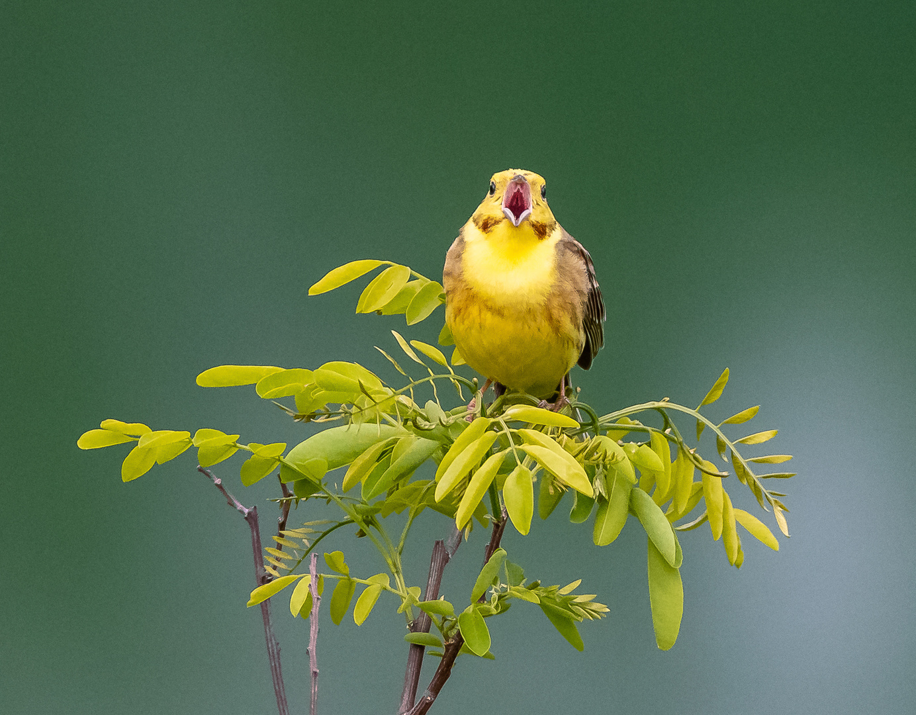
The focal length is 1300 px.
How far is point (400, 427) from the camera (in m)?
0.50
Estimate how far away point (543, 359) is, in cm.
54.2
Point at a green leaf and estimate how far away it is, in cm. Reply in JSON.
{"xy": [341, 443], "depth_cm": 50.1}
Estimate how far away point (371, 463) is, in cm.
50.2
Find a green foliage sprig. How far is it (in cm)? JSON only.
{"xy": [468, 475], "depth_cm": 47.6}
